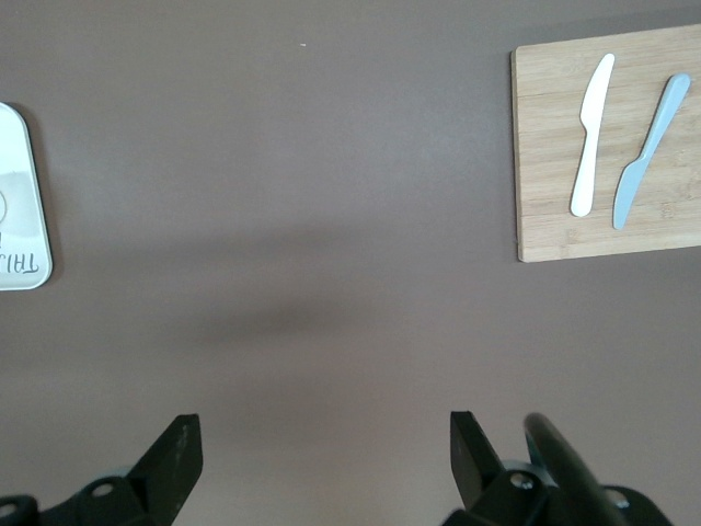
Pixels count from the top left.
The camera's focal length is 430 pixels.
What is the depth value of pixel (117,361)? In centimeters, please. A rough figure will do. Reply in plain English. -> About 54 centimetres.
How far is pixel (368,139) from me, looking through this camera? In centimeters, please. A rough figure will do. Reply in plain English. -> I'd say 48 centimetres.
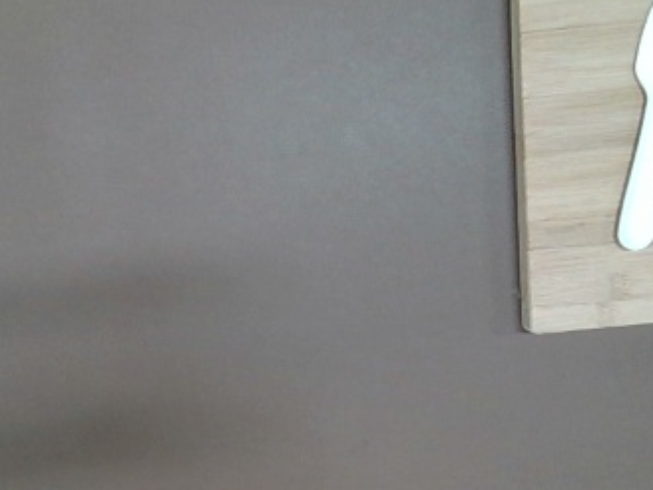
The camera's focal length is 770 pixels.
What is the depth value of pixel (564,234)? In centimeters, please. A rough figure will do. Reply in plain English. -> About 51 centimetres.
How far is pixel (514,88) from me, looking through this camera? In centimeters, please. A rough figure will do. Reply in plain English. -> I'd say 51 centimetres.
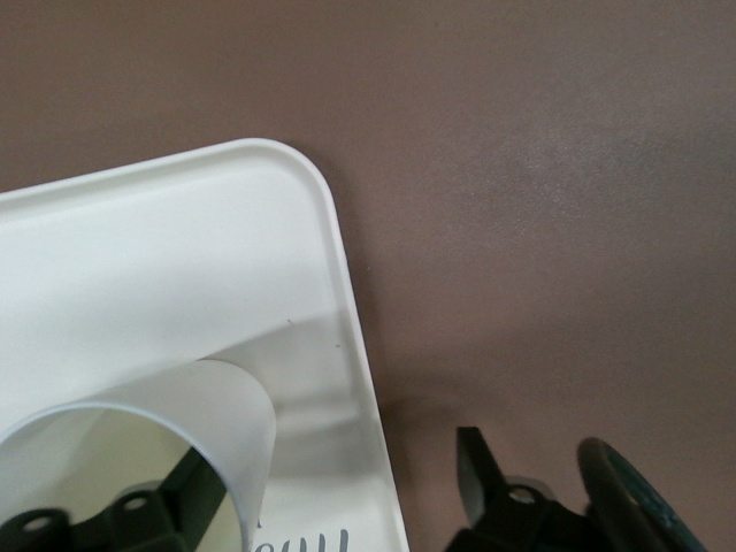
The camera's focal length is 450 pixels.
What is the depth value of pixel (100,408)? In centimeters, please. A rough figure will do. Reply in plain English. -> About 17 centimetres.
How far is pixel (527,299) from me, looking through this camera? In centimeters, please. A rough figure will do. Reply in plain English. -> I'd say 20 centimetres.
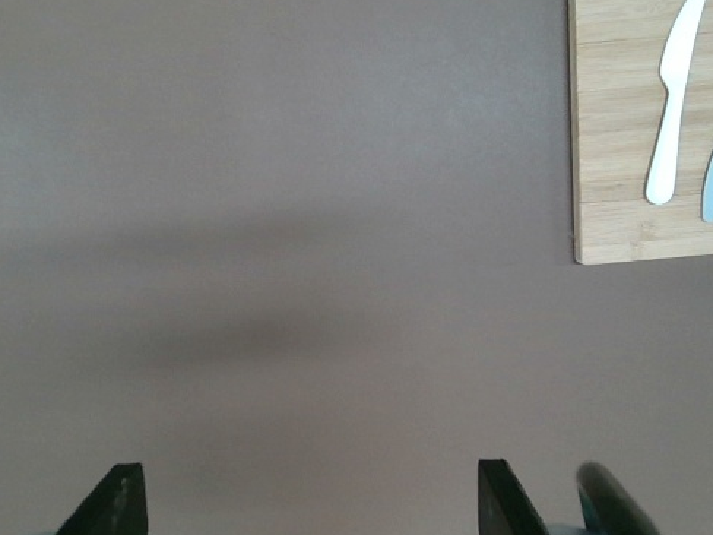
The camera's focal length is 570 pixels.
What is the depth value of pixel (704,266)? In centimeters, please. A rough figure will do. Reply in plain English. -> About 51 centimetres.
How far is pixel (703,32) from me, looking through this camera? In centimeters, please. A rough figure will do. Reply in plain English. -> I'd say 46 centimetres.
